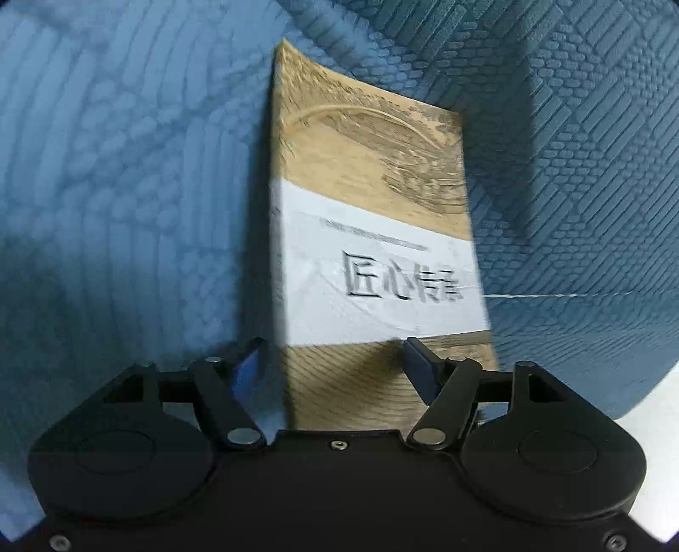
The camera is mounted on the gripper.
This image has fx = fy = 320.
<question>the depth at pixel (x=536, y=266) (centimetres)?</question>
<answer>Roughly 31.3 cm</answer>
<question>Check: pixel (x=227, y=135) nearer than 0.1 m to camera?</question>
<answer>No</answer>
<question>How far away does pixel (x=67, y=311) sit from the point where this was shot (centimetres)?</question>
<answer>Roughly 8.8 cm</answer>
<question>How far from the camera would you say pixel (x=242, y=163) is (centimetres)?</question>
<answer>Roughly 17.6 cm</answer>
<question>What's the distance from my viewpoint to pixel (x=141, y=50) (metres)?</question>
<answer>Roughly 0.099 m</answer>
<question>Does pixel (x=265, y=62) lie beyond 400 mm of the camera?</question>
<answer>No</answer>
